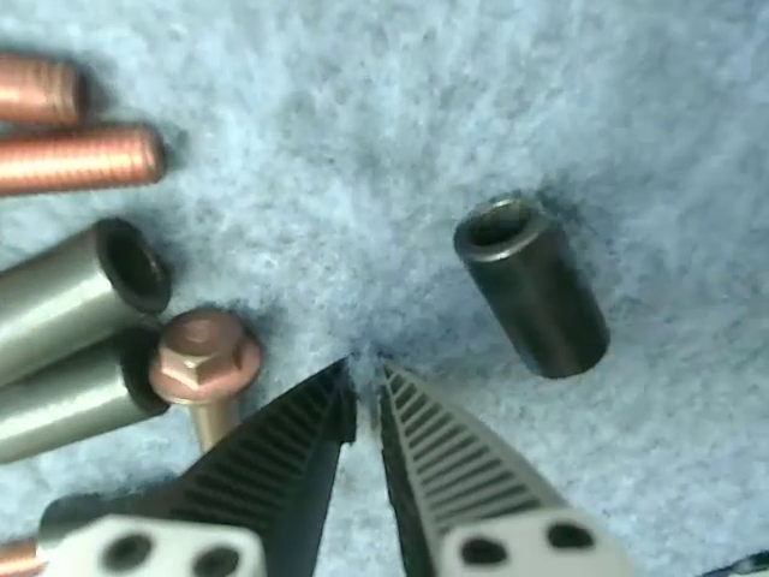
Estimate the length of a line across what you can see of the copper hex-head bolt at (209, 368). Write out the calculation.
Actual size ≈ 1.8 cm
Endpoints: (168, 402), (250, 336)
Size in the image = √((250 - 168)² + (402 - 336)²) = 105 px
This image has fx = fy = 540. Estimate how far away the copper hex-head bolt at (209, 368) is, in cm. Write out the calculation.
Depth = focal length × actual size / size in the image = 540 × 1.8 / 105 = 9.3 cm
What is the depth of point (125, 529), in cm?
7.3
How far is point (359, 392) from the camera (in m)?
0.122
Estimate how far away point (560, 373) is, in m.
0.102
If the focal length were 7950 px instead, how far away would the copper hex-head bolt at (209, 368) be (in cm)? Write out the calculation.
Depth = focal length × actual size / size in the image = 7950 × 1.8 / 105 = 136.3 cm
